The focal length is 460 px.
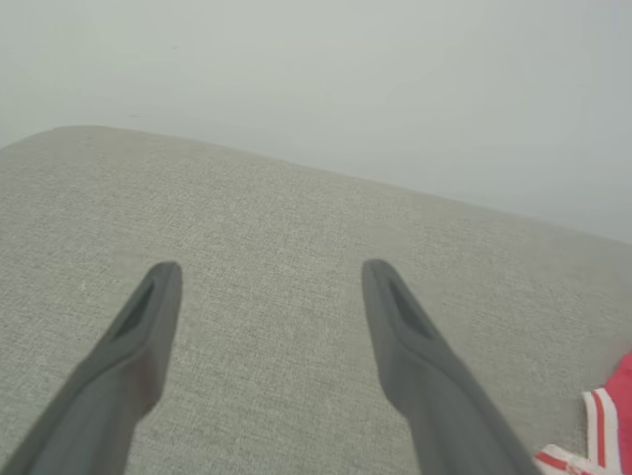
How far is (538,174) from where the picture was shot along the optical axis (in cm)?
61.9

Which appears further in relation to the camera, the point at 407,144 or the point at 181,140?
the point at 407,144

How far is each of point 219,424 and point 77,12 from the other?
63.5cm

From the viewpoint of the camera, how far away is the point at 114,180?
0.37 meters

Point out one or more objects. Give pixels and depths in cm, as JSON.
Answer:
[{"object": "pale wall", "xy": [348, 32], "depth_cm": 56.6}]

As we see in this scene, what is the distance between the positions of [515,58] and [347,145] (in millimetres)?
228

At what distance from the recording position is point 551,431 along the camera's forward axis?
0.23 m

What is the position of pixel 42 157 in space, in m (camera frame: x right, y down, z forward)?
(-0.248, -0.073, 0.399)

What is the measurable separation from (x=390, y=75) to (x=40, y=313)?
48.8cm

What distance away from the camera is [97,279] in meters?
0.27

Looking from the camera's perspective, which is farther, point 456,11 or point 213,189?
point 456,11

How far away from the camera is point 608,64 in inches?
21.14

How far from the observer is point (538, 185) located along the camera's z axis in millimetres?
627

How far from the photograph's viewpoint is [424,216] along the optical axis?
400mm

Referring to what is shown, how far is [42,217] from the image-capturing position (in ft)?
1.03

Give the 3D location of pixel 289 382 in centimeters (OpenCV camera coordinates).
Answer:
(-1.4, 7.3, 22.9)

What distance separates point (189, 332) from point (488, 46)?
1.614ft

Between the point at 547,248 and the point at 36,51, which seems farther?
the point at 36,51
